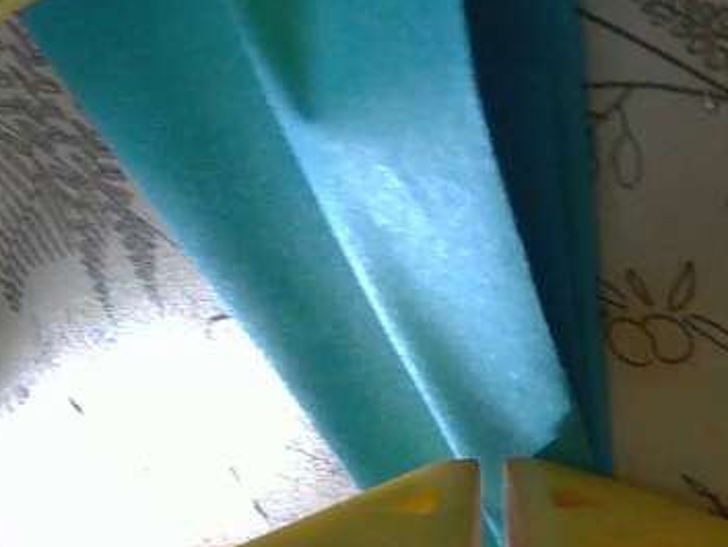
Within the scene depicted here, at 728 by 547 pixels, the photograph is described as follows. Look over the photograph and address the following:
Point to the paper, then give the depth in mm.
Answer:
(399,170), 83 mm

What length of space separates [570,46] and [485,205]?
0.018 metres

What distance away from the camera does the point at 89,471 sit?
19.9cm

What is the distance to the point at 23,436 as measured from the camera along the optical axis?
0.223 metres

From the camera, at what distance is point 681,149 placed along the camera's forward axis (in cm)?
6.2

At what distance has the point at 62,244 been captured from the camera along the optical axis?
0.513 ft

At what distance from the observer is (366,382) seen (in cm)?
10.8

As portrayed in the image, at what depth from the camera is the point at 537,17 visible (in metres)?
0.065

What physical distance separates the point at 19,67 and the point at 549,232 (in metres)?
0.103

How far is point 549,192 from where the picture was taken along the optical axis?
71 mm

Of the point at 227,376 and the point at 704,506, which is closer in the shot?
the point at 704,506

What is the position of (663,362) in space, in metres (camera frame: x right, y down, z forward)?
(0.028, 0.008, 0.073)

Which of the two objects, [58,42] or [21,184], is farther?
[21,184]

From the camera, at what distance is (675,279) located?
68mm

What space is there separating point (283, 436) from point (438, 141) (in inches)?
2.61

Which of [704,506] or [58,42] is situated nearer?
[704,506]

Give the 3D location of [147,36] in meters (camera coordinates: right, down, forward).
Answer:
(-0.028, -0.031, 0.107)
